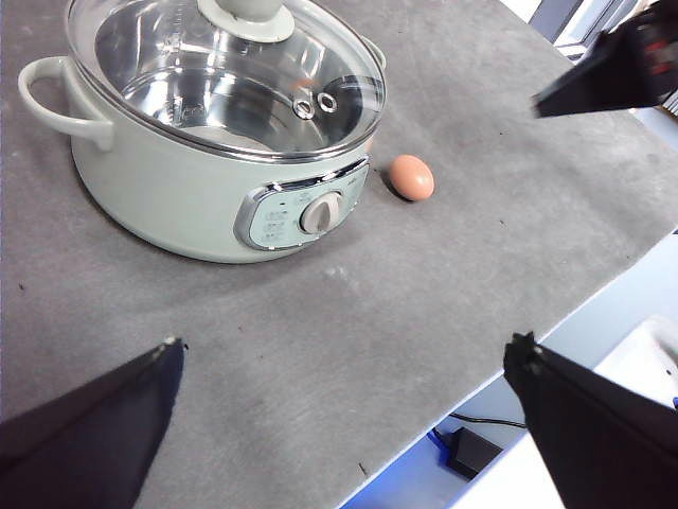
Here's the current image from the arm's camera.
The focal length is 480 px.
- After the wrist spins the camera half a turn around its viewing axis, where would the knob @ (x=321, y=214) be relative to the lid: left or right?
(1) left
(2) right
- 1
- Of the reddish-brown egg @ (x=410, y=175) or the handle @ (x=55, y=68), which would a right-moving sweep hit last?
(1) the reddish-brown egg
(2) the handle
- 1
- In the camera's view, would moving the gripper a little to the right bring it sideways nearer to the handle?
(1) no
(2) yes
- 1
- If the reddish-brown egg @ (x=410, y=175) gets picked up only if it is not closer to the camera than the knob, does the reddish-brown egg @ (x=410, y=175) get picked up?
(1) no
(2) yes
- 2
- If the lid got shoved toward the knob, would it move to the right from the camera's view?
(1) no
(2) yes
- 2
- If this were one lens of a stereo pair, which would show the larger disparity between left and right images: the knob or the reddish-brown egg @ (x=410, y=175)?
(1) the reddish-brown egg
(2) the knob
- 2
